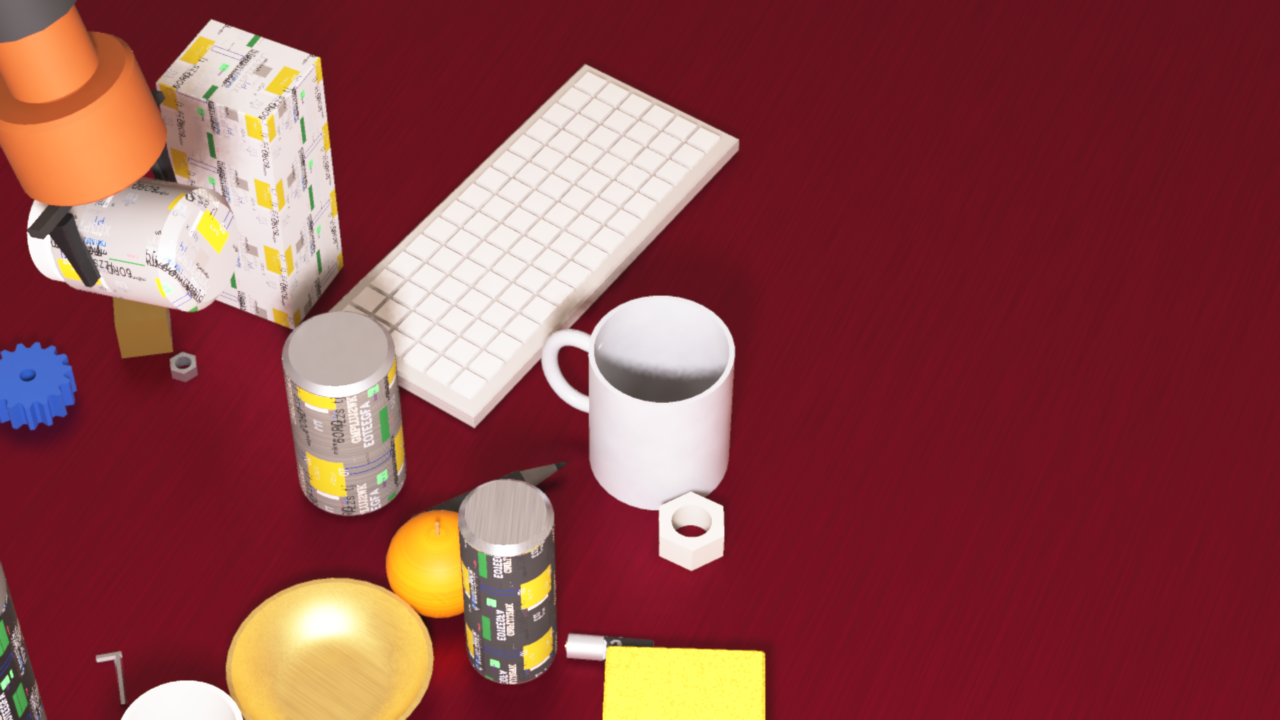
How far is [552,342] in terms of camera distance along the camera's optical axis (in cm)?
161.3

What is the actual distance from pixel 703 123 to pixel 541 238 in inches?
6.15

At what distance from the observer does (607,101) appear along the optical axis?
1835mm

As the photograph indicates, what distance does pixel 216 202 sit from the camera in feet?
4.483

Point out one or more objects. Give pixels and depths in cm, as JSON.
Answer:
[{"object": "nut", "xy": [696, 516], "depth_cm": 161.3}, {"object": "keyboard", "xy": [534, 238], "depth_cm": 175.2}]

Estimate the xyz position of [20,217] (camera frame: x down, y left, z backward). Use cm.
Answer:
(-9.6, 41.6, -178.1)

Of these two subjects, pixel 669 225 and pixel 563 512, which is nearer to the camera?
pixel 563 512

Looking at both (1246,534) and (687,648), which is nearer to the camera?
(687,648)

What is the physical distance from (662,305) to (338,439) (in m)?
0.213

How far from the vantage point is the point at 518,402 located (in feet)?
5.517

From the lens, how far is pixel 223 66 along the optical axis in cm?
160.5

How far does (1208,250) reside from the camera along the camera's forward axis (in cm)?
177.3

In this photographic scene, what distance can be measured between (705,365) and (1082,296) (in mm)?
278

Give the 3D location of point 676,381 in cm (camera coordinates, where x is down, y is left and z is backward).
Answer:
(1.3, -2.3, -166.2)

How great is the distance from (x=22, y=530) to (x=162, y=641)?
0.407ft

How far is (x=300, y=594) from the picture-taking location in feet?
5.089

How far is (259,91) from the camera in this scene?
1591 millimetres

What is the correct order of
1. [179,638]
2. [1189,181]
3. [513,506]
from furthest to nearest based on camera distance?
[1189,181] → [179,638] → [513,506]
